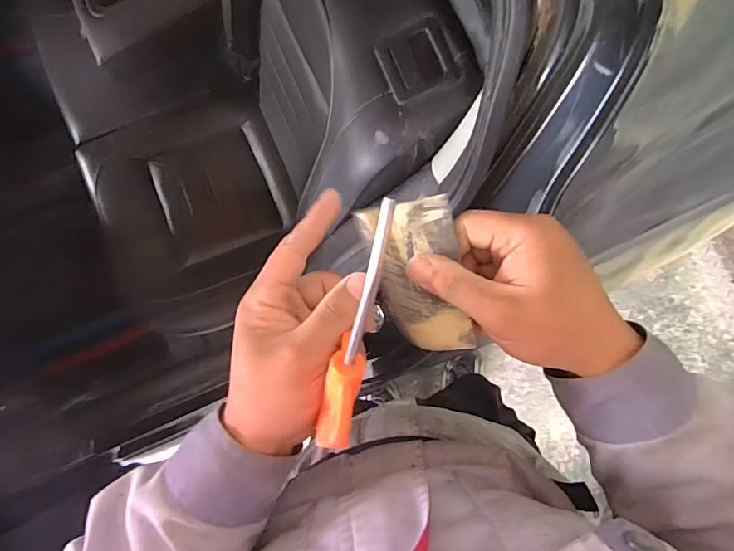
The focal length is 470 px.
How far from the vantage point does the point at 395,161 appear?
0.494 metres

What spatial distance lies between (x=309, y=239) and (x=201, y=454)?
146 millimetres

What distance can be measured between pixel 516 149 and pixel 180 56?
0.801 meters

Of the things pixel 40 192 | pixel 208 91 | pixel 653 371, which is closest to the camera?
pixel 653 371

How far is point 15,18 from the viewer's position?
1.177m

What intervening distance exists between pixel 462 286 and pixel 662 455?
0.506 feet

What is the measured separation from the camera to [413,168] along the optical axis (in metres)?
0.508

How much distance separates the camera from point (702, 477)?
0.908 ft

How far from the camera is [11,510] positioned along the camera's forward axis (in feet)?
3.441

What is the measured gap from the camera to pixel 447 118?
468mm

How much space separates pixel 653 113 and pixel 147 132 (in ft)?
3.161

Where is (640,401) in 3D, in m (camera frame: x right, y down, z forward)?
(0.158, 0.073, 0.272)

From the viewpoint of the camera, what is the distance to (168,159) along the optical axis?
1.043m

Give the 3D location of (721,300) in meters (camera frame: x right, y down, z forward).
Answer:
(0.982, 0.070, 1.300)

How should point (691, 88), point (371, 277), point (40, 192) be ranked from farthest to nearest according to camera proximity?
1. point (40, 192)
2. point (691, 88)
3. point (371, 277)

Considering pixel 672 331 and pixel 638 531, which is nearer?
pixel 638 531

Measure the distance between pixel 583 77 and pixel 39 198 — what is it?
1350 mm

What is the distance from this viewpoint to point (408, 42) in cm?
47.4

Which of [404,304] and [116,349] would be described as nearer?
[404,304]

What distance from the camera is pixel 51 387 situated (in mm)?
1180

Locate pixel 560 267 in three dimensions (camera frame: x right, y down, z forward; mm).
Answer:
(105, -4, 254)

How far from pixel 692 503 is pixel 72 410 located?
1340 millimetres

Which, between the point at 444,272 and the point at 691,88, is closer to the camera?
the point at 444,272
